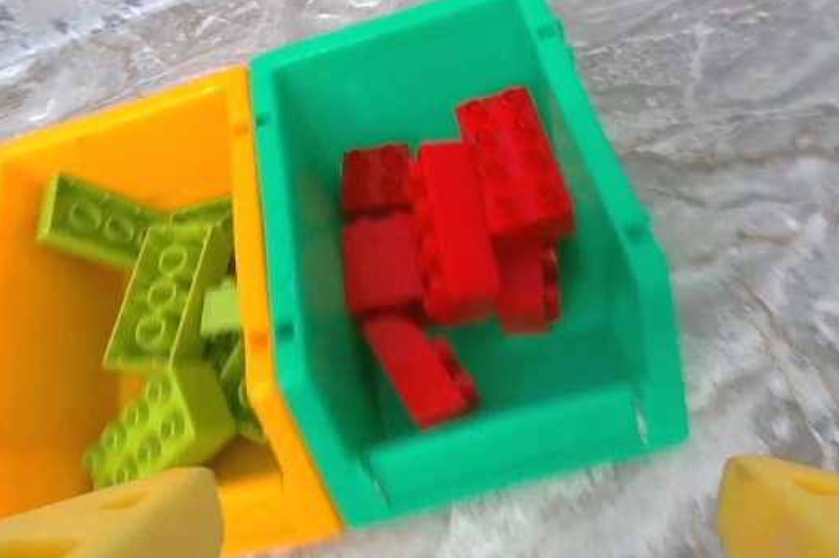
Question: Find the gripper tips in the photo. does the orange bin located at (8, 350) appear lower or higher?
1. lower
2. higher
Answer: 2.

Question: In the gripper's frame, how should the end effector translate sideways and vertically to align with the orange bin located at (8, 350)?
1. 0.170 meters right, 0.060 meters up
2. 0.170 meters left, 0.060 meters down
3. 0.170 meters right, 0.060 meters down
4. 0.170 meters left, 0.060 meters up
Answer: 2.

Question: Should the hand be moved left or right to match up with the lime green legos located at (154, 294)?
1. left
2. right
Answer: 1.

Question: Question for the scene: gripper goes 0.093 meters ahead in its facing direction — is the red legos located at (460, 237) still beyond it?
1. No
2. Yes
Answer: 2.

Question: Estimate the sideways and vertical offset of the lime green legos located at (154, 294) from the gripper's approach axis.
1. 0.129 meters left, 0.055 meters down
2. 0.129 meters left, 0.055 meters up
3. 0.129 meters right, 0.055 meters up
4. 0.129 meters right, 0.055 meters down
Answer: 1.

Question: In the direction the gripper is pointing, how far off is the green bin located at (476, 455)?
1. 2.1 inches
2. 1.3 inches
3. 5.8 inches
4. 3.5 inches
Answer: 4.

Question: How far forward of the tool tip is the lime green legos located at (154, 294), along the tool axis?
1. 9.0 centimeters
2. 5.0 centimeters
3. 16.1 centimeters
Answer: 3.

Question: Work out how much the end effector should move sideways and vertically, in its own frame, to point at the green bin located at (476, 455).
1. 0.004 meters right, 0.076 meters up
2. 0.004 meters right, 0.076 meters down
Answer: 2.

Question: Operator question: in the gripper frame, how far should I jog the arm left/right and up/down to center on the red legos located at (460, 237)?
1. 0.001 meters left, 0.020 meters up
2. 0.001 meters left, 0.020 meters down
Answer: 2.

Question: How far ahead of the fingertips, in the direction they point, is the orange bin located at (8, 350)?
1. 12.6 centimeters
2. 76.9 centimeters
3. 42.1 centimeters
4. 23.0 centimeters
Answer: 1.

